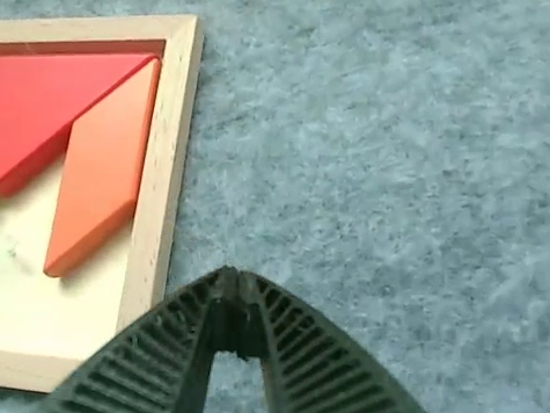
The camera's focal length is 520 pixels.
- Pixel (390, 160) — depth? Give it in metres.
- Roughly 0.151 m.
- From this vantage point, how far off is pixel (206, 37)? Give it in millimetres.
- Depth: 176 mm.
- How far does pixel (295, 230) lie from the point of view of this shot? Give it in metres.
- Around 0.150 m.
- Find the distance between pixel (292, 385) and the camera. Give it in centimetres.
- About 9.0 cm from the camera.
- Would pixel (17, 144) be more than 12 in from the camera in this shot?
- no
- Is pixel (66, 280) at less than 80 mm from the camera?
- no
